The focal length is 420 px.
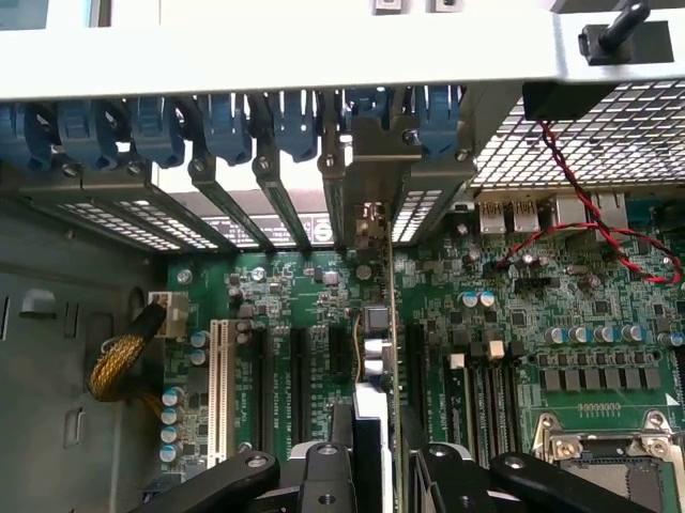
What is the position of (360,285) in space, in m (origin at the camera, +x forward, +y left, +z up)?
(0.233, -0.010, -0.013)

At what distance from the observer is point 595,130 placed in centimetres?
14.8

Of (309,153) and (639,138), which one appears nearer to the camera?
(309,153)

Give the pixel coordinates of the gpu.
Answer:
(377, 354)

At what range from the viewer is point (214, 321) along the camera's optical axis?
0.724ft

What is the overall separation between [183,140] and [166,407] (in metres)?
0.15

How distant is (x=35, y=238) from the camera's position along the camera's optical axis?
0.487 ft

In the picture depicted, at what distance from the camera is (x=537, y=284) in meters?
0.23

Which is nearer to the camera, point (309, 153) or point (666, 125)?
point (309, 153)

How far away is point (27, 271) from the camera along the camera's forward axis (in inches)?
5.69

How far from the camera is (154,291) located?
0.23m

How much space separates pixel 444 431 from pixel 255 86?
0.19 metres

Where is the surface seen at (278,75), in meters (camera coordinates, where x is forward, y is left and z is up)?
(0.092, 0.014, 0.041)

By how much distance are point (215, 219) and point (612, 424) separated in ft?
0.74

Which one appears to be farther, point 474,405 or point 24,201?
point 474,405

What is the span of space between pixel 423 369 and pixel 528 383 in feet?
0.18

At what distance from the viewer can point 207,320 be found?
0.23 meters

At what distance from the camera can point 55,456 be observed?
0.15m
